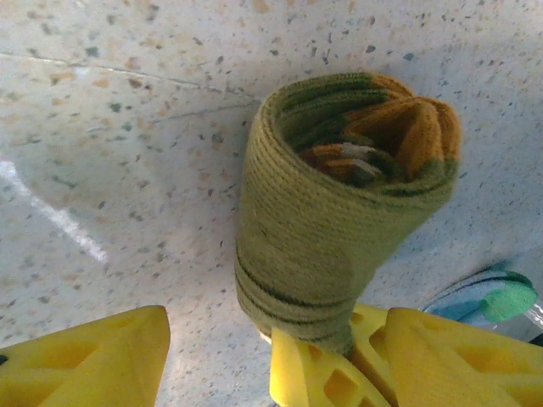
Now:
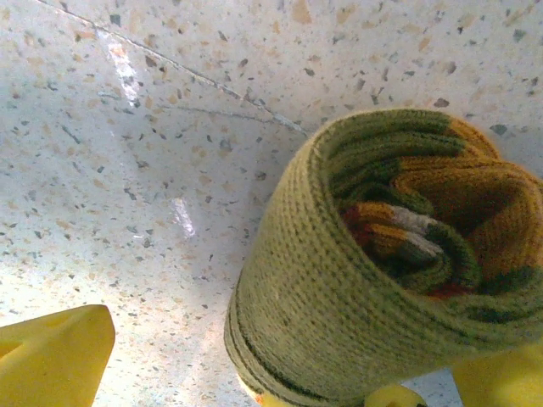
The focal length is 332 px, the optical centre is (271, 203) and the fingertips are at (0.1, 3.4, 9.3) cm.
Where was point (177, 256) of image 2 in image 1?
[191, 256]
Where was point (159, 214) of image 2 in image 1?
[167, 224]
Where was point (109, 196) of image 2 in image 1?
[116, 227]
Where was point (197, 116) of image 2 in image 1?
[187, 120]
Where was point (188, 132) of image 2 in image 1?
[182, 138]
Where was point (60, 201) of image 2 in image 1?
[62, 255]
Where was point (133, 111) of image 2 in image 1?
[126, 136]
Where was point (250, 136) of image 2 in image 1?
[236, 122]
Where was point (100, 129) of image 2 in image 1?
[94, 165]
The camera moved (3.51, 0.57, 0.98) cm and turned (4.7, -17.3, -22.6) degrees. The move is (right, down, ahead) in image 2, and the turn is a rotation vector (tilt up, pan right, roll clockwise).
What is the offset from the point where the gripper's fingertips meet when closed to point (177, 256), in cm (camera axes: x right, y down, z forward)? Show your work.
In image 1: (191, 256)
Lens distortion: small
With the camera's turn undone = (191, 256) rotated by (-4.7, 17.3, 22.6) degrees = (271, 267)
Parallax in x = 271 - 177 = 94 px
Pixels from centre = 271 - 271 = 0 px
Depth = (focal length × move right - pixels from centre × move ahead) / parallax = (332 × 3.51 - 0 × 0.98) / 94 = (1165.32 - 0) / 94 = 1165.32 / 94 = 12.4 cm
Right of the camera = (x - centre x) × depth / focal length = (177 - 271) × 12.4 / 332 = -3.5 cm
Down from the camera = (y - centre y) × depth / focal length = (256 - 203) × 12.4 / 332 = 2.0 cm
Offset = (right, down, depth) - fingertips = (-3.5, 2.0, 12.4) - (0.1, 3.4, 9.3) = (-3.6, -1.4, 3.1) cm
Would the fingertips close on that exact spot? no
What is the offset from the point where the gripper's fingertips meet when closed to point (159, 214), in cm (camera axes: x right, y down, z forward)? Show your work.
In image 1: (167, 224)
Lens distortion: small
With the camera's turn undone = (167, 224) rotated by (-4.7, 17.3, 22.6) degrees = (263, 229)
Parallax in x = 263 - 159 = 104 px
Pixels from centre = 263 - 271 = -8 px
Depth = (focal length × move right - pixels from centre × move ahead) / parallax = (332 × 3.51 - (-8) × 0.98) / 104 = (1165.32 - (-7.84)) / 104 = 1173.16 / 104 = 11.3 cm
Right of the camera = (x - centre x) × depth / focal length = (159 - 271) × 11.3 / 332 = -3.8 cm
Down from the camera = (y - centre y) × depth / focal length = (214 - 203) × 11.3 / 332 = 0.4 cm
Offset = (right, down, depth) - fingertips = (-3.8, 0.4, 11.3) - (0.1, 3.4, 9.3) = (-3.9, -3.0, 2.0) cm
Would the fingertips close on that exact spot? no
